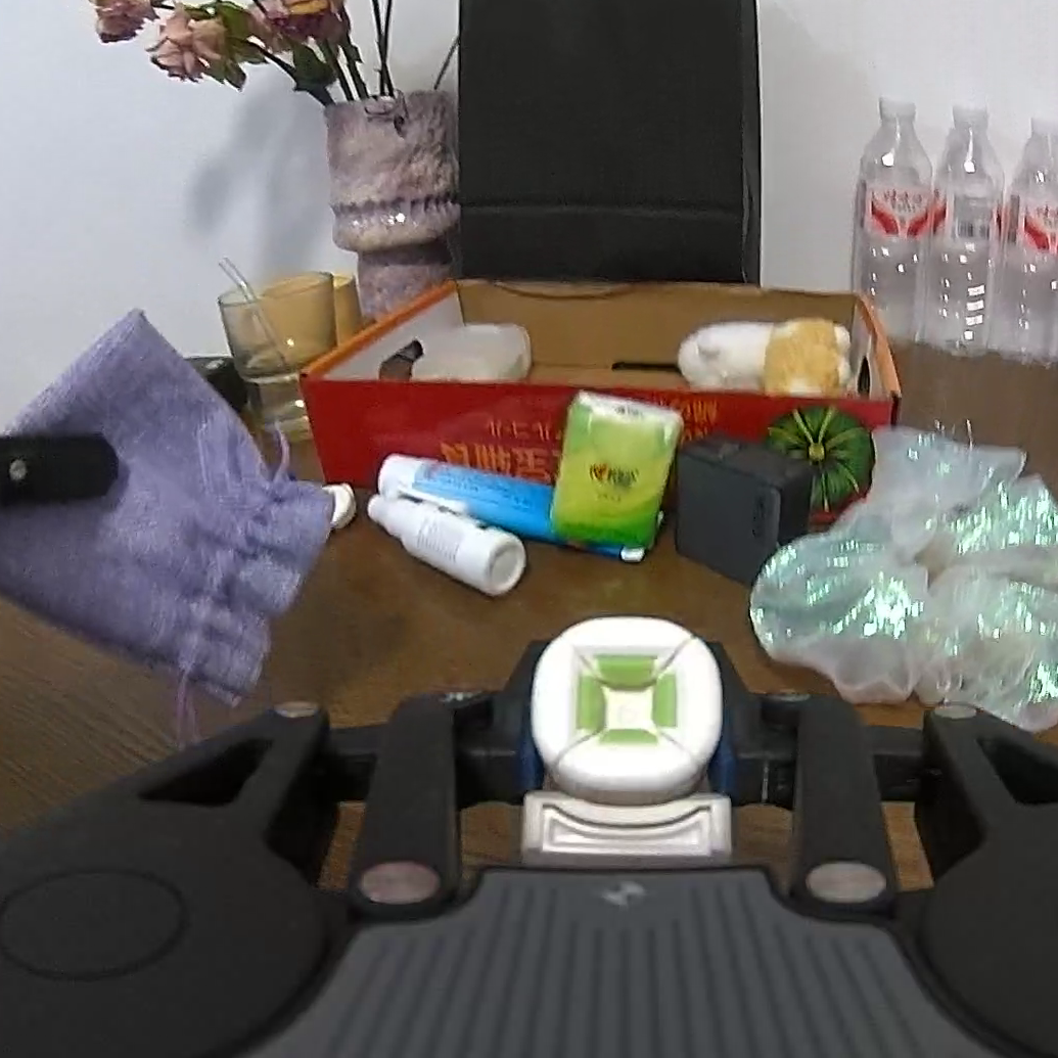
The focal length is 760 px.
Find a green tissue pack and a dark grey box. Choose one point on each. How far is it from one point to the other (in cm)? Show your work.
Green tissue pack: at (615, 475), depth ≈ 34.7 cm
Dark grey box: at (737, 506), depth ≈ 33.4 cm
Gap across the image ≈ 5.5 cm
Depth gap = 34.7 − 33.4 = 1.3 cm
Total distance = √(gap across the image² + depth gap²) = √(5.5² + 1.3²) = 5.7 cm
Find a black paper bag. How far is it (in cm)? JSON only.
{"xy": [609, 123], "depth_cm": 57.2}
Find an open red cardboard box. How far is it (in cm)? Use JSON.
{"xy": [420, 418], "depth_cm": 40.6}
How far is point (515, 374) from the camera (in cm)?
55.9
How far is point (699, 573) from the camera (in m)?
0.354
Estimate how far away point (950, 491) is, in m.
0.297
